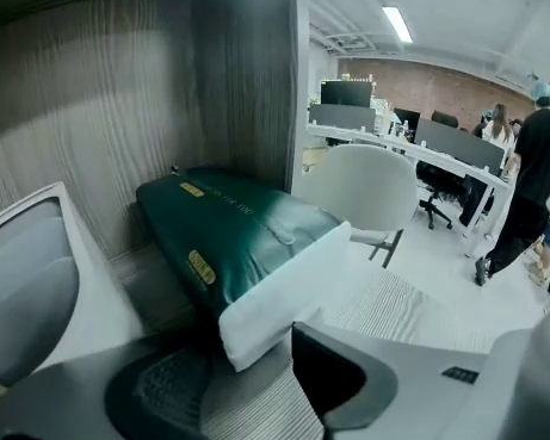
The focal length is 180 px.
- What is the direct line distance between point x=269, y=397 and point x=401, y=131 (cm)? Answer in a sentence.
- The distance of point x=269, y=397 from point x=401, y=131 is about 231.1 cm.
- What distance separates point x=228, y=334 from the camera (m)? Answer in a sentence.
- The depth of point x=228, y=334 is 0.063 m.
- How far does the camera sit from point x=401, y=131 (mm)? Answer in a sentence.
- The depth of point x=401, y=131 is 1660 mm.
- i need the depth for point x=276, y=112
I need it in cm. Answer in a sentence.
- The range from the camera to point x=276, y=112 is 12.2 cm.
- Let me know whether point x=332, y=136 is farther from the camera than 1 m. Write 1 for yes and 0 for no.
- 1
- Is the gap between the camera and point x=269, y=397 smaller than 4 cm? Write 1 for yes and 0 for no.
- 0
